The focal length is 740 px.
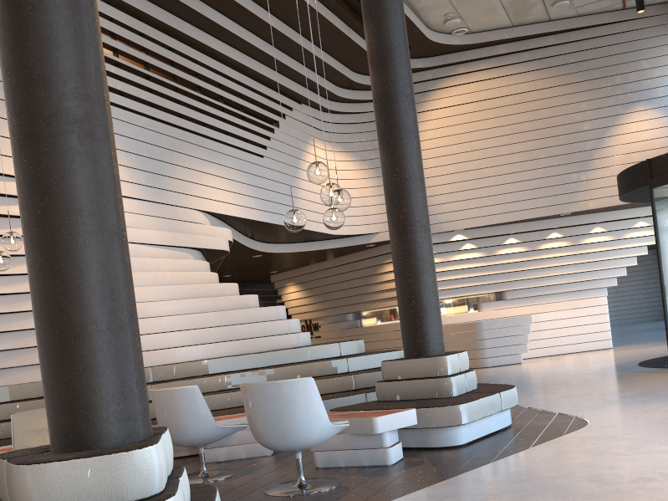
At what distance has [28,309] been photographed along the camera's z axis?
719 cm

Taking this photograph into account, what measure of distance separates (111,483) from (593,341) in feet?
48.3

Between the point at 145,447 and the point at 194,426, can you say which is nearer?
the point at 145,447

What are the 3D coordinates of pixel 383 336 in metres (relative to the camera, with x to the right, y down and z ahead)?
(1.09, 1.90, 16.24)

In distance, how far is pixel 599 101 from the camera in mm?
14293

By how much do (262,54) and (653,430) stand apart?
27.6 feet

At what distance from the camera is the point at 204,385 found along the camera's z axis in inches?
299

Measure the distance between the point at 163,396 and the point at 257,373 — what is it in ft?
7.88

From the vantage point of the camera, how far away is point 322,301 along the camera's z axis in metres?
17.7

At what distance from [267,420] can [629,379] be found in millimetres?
6127

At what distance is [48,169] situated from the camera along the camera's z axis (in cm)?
259

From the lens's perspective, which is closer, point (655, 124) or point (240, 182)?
point (240, 182)

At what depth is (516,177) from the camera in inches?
568

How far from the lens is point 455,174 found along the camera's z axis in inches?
576

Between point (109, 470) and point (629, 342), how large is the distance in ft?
53.4

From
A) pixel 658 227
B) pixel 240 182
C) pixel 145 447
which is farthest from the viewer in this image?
pixel 240 182

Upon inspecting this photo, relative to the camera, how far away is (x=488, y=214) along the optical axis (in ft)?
47.4

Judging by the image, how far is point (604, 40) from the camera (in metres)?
14.3

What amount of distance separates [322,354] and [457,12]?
7.45 meters

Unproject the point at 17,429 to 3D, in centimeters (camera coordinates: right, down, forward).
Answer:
(-204, 114, 454)

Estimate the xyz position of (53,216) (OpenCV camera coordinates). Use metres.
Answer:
(-0.99, -0.12, 2.57)

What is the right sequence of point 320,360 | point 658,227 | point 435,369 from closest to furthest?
1. point 435,369
2. point 320,360
3. point 658,227

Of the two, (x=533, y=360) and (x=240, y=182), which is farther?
(x=533, y=360)
